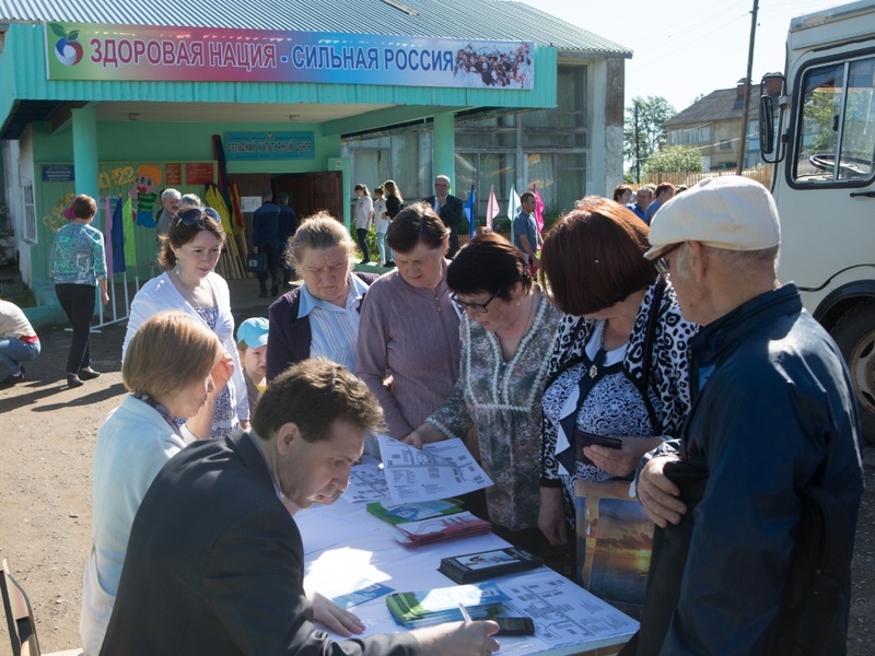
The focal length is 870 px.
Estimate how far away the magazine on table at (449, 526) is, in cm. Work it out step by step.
Opposite edges: (396, 539), (488, 522)
True size ≈ 29.8 cm
Apparent size = sqrt((488 - 396)^2 + (539 - 522)^2) = 94 px
Distance from the camera = focal length * true size / apparent size = 870 * 29.8 / 94 = 275.8 cm
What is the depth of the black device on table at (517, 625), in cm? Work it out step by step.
Opposite edges: (498, 626), (535, 626)
True size ≈ 9.1 cm
Apparent size = 535 - 498 = 37 px
Distance from the camera = focal length * true size / apparent size = 870 * 9.1 / 37 = 214.0 cm
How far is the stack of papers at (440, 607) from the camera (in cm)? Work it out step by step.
Opposite edges: (389, 612), (509, 597)
True size ≈ 31.3 cm
Apparent size = sqrt((509 - 389)^2 + (612 - 597)^2) = 121 px
Distance from the camera = focal length * true size / apparent size = 870 * 31.3 / 121 = 225.0 cm
